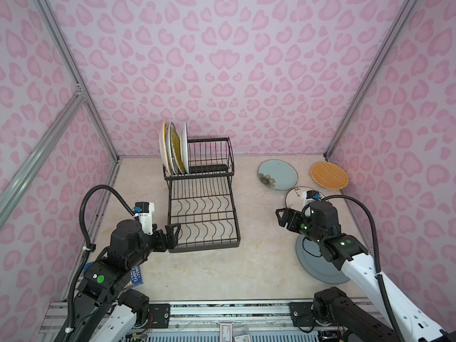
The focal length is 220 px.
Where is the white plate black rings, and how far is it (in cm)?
(184, 142), 78.3 cm
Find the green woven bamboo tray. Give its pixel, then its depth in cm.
(175, 143), 77.7 cm
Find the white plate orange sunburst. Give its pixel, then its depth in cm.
(170, 155), 76.0 cm
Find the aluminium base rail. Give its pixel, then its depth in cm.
(215, 315), 76.3 cm
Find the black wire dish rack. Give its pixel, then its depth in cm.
(201, 204), 102.3 cm
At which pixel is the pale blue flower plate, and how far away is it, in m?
(277, 173), 1.136 m
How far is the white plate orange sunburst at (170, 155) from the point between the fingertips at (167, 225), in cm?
23.1
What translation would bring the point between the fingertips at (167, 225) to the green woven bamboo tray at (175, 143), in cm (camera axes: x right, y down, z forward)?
1.7, -27.1, 6.0
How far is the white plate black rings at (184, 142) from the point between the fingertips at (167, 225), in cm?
28.6
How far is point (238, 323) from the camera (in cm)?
73.4
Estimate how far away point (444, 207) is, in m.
0.666
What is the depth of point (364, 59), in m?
0.876
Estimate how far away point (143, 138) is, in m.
1.172
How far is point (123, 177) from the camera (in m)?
1.159
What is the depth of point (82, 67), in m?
0.888
